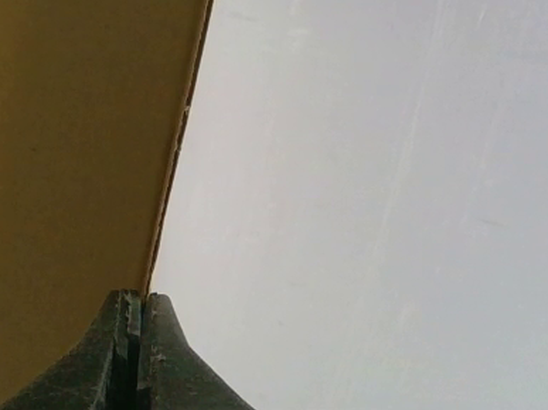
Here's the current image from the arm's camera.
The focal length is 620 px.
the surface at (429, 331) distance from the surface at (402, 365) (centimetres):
4.5
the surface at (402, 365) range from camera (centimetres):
64.2
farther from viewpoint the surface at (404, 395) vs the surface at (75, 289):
surface at (404, 395)
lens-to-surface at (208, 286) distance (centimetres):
65.6
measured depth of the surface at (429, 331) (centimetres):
63.1
